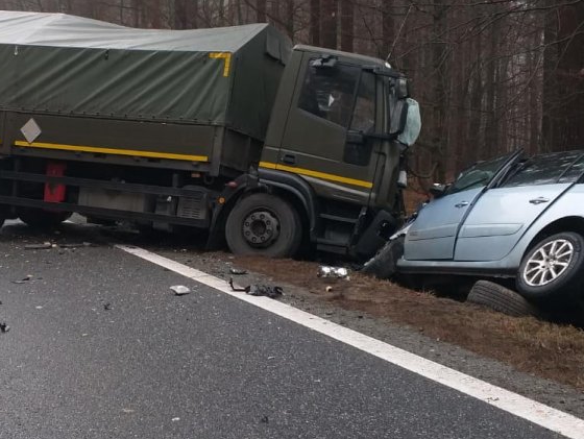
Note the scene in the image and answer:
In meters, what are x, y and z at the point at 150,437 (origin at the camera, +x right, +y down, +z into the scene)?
(-0.72, 1.12, 4.10)

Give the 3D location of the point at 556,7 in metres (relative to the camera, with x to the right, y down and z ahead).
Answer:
(3.14, -2.56, 10.40)

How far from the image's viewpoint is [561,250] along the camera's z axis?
6.72 metres

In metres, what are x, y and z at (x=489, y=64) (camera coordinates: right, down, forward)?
(3.80, -3.06, 16.69)

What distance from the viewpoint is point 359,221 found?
942 cm

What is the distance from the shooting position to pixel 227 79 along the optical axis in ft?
31.3

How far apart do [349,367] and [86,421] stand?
1.87 metres

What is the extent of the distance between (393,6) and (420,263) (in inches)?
430

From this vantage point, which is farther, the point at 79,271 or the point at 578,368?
the point at 79,271

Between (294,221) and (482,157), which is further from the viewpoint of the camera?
(482,157)

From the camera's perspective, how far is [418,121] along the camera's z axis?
931 centimetres

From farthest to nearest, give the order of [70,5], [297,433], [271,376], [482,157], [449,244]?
[70,5]
[482,157]
[449,244]
[271,376]
[297,433]

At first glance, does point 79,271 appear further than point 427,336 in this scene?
Yes

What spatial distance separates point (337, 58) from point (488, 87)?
9.11m

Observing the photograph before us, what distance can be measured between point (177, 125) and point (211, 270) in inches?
76.8

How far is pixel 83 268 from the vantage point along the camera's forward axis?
29.1 ft

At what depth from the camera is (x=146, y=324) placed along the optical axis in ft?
21.1

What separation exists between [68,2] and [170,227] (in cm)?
1924

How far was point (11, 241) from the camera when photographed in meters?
10.8

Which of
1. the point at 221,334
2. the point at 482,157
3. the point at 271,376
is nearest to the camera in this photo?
the point at 271,376

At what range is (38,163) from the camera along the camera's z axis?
34.4ft

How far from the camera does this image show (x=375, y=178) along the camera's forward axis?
30.4 feet

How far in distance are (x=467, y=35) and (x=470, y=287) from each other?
560 cm
